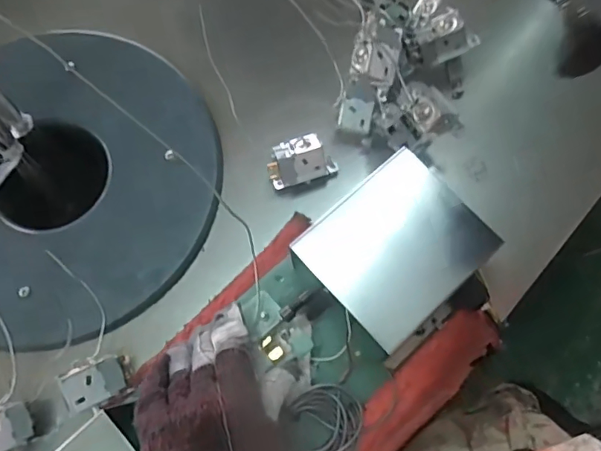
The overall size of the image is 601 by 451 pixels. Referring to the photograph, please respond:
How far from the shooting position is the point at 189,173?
0.50 metres

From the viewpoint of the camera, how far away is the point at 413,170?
15.43 inches

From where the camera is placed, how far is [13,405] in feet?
1.36

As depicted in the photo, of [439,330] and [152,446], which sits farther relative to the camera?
[439,330]

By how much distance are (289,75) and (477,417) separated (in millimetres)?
371

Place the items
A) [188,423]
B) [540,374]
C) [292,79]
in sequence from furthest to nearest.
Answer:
[540,374]
[292,79]
[188,423]

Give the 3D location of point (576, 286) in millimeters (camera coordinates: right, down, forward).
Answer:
(718, 158, 1267)

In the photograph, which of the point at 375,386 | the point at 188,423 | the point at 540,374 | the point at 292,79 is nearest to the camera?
the point at 188,423

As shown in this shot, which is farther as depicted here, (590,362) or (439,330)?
(590,362)

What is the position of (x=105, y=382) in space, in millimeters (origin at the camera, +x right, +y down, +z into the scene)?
(-159, 128, 423)

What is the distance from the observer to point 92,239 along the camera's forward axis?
0.48 m

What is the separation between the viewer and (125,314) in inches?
18.37

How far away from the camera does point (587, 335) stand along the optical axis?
1.26 meters

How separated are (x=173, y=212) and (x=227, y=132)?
10.1 centimetres

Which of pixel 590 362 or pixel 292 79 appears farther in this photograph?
pixel 590 362

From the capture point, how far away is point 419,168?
0.39 meters

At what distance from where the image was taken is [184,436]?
302mm

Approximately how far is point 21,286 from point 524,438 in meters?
0.44

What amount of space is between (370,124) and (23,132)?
0.33 meters

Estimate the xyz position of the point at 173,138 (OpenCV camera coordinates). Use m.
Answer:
(-0.125, -0.086, 0.508)

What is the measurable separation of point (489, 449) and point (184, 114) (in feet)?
1.34

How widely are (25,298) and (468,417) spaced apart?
393mm

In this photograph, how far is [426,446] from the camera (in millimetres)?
380
